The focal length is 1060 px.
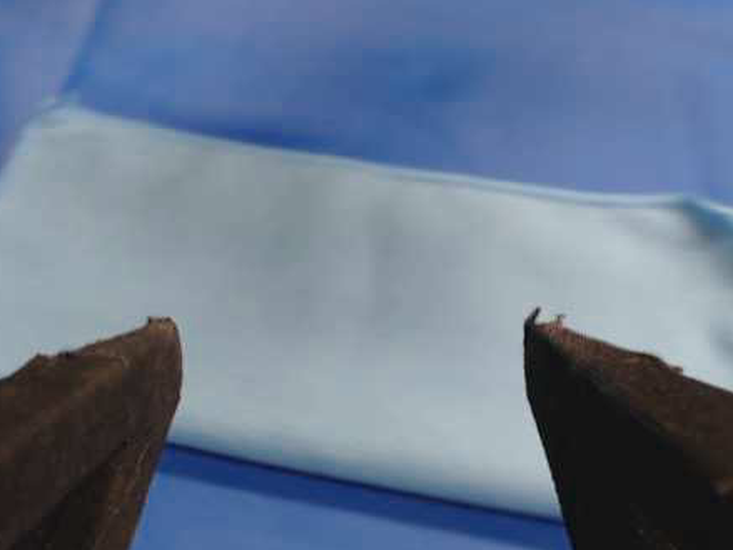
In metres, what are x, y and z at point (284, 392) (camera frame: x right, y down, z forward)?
(-0.027, 0.039, 0.349)

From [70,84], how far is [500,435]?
25.8 centimetres

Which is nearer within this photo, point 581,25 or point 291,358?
point 291,358

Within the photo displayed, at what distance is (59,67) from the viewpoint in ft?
1.564

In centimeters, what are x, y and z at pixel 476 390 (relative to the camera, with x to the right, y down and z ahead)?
(3.6, 3.8, 34.6)

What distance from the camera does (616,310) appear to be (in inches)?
14.77

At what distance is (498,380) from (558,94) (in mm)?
179

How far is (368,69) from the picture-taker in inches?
19.13

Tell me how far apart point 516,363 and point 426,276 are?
4.9 centimetres

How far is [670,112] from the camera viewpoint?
0.474 meters

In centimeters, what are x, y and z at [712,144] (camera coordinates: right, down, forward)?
(14.8, -5.6, 46.1)

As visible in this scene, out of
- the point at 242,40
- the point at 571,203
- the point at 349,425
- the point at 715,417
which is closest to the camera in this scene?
the point at 715,417

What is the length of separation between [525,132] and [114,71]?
18.5 centimetres

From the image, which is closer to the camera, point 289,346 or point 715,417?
point 715,417

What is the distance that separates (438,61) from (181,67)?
117mm

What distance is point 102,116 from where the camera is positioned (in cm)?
45.2

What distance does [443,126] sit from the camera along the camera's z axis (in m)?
0.461

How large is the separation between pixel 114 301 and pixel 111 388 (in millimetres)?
271

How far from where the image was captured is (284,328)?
1.209ft

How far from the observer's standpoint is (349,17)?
0.514 meters

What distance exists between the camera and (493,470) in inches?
12.91

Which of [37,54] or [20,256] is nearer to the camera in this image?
[20,256]

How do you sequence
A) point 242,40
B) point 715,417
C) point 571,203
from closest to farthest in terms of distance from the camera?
1. point 715,417
2. point 571,203
3. point 242,40
